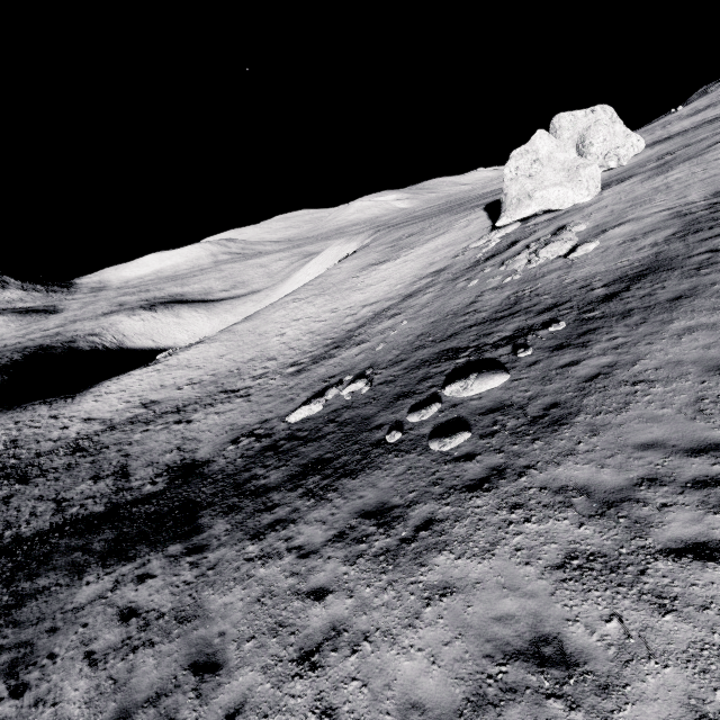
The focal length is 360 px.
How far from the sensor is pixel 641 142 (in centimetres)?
3272

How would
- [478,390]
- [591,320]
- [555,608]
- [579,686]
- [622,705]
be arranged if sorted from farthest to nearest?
[591,320]
[478,390]
[555,608]
[579,686]
[622,705]

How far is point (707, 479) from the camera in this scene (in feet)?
17.5

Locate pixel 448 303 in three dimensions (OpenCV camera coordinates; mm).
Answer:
(5416, -3484, 22078)

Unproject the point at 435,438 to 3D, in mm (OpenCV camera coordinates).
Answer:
(1987, 2046, 9422)

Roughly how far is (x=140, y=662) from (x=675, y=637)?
373 inches

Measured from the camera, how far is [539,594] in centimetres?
501

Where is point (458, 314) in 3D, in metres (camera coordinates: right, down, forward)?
(5.23, -2.42, 19.12)

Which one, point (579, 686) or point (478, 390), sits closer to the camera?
point (579, 686)

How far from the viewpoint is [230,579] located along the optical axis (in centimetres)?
857

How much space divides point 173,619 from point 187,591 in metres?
0.73

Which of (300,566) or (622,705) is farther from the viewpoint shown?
(300,566)

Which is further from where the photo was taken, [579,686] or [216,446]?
[216,446]

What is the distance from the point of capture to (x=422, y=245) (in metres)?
42.8

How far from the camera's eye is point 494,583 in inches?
214

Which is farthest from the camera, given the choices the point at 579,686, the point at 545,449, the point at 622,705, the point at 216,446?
the point at 216,446

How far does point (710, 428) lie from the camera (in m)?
6.05

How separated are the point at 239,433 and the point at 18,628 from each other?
10393 millimetres

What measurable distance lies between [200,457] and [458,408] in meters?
14.5

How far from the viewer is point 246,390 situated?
28.2 m

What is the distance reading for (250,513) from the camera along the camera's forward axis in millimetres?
10969

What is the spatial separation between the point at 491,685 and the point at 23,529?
23.9 meters

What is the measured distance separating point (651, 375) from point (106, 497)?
76.9ft
